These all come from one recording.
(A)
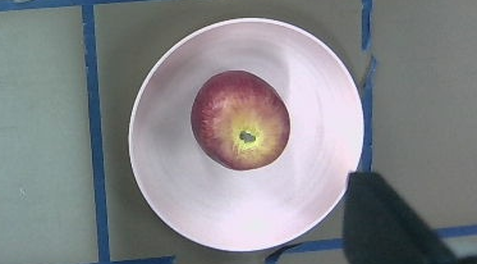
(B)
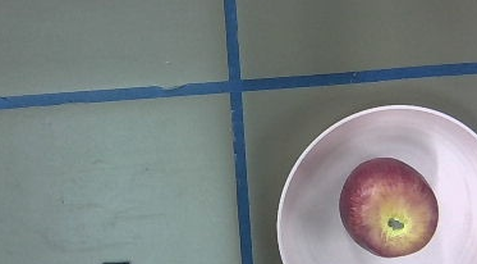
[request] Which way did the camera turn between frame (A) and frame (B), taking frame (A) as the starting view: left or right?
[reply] left
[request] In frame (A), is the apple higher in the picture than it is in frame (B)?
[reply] yes
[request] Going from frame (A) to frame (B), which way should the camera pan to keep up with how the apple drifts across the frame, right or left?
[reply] right
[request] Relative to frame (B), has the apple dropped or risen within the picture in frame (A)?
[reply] risen
